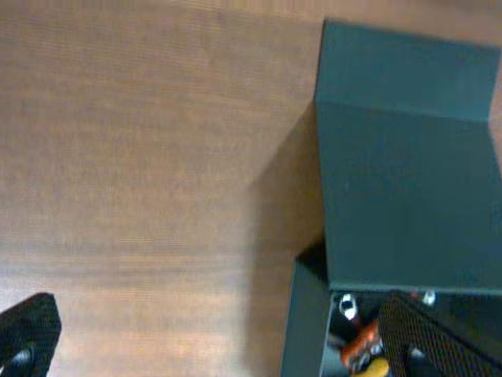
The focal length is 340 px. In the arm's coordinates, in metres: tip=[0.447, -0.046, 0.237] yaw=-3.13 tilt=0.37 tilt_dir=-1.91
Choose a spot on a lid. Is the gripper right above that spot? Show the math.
Lid: pixel (414, 199)
Spot straight below the gripper: (187, 196)
Error right in the picture ≈ 0.215 m
Error up in the picture ≈ 0.001 m
Picture right, in the arm's axes = (cos(yaw), sin(yaw)) = (cos(-3.13), sin(-3.13)) = (-1.000, -0.012)
Picture up, in the arm's axes = (-sin(yaw), cos(yaw)) = (0.012, -1.000)
Move = error right * picture right + error up * picture up = 0.215 * (-1.000, -0.012) + 0.001 * (0.012, -1.000) = (-0.215, -0.004) m
Target = tip + move = (0.447, -0.046) + (-0.215, -0.004) = (0.232, -0.050) m
Distance to move = sqrt((-0.215)^2 + (-0.004)^2) = 0.215 m
Lined up (within 0.02 m)? 0.215 >= 0.02, so no
